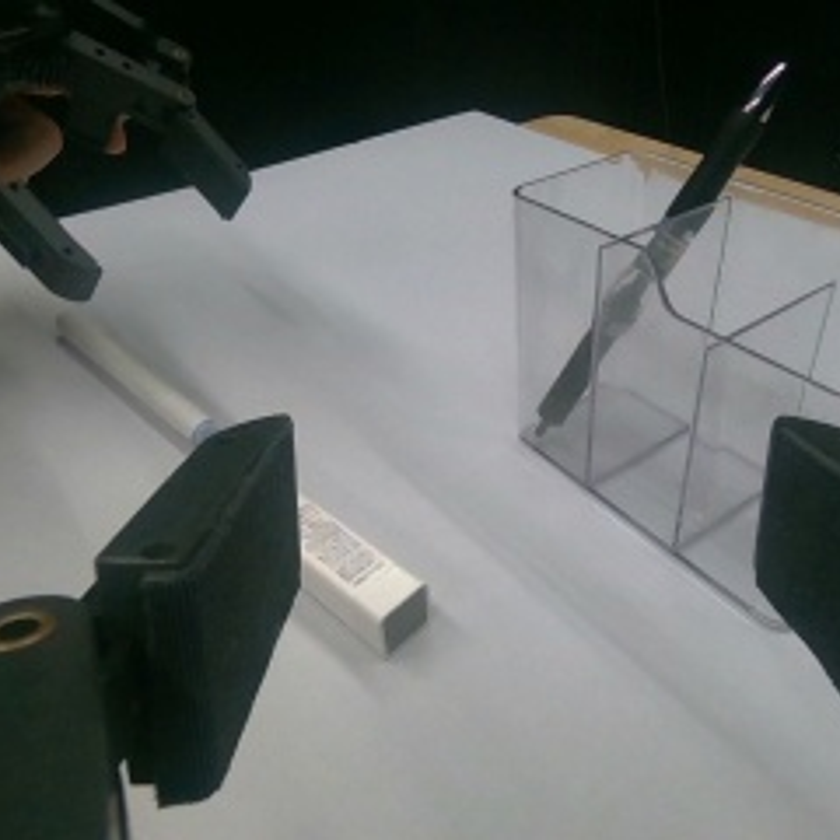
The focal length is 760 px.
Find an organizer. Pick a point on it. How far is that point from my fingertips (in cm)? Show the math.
Where the fingertips would meet: pixel (508, 464), depth ≈ 11.2 cm
Organizer: pixel (810, 309), depth ≈ 22.4 cm
Ahead = object depth - fingertip depth = 22.4 - 11.2 = 11.2 cm
Right of the fingertips ≈ 9.8 cm
Down from the fingertips ≈ -3.9 cm
Total distance = √(ahead² + right² + down²) = √(11.2² + 9.8² + (-3.9)²) = 15.4 cm
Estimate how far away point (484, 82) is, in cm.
124.5
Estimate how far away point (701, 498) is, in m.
0.227
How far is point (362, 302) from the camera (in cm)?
40.5
